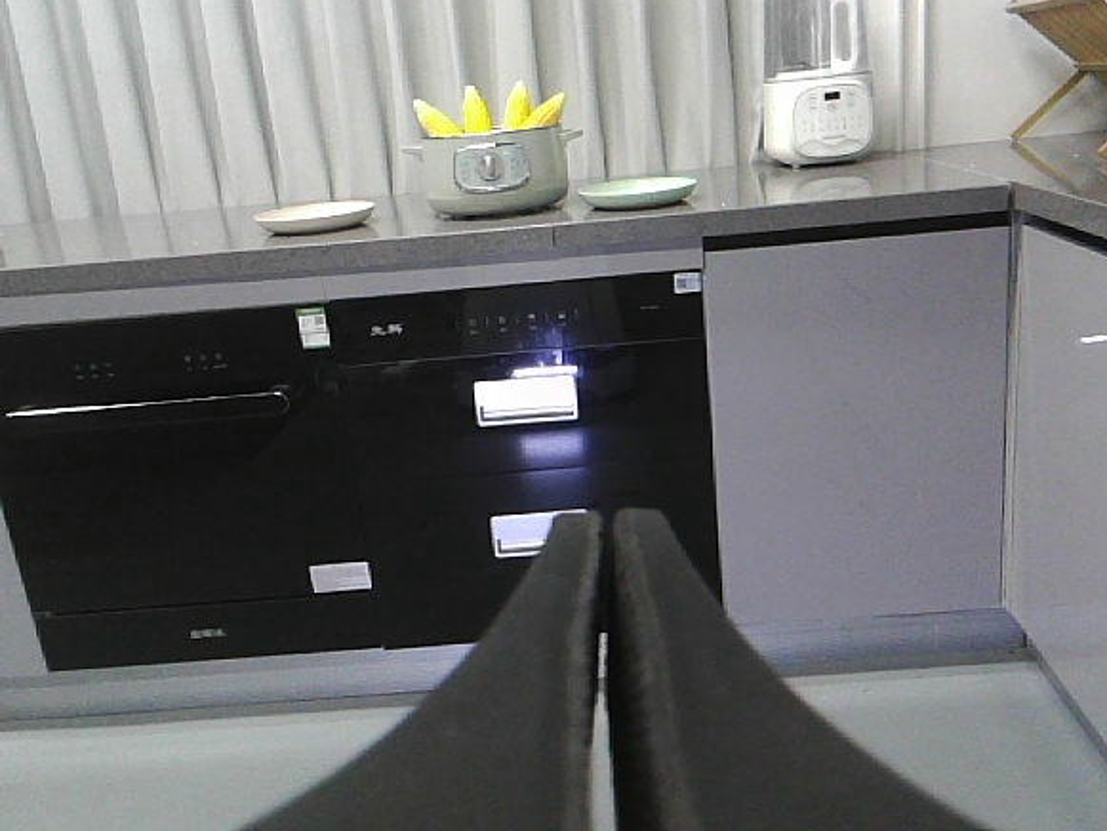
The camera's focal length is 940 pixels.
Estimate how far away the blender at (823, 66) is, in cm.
196.2
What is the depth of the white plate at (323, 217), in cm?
148.3
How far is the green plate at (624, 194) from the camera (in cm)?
150.2
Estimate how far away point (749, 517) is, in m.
1.57
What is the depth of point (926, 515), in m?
1.56
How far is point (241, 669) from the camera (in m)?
1.66
